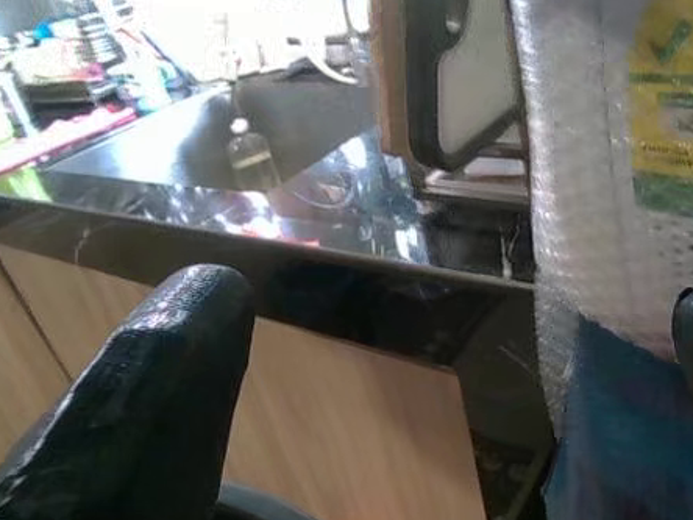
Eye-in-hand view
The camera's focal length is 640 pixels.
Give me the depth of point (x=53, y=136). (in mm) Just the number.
1231
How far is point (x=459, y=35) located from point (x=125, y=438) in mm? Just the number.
357
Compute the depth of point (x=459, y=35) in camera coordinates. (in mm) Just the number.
374
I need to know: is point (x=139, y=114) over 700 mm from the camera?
Yes
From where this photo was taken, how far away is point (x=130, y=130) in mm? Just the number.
1181
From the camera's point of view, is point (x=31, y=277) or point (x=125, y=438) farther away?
point (x=31, y=277)
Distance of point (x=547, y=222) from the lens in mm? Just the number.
253
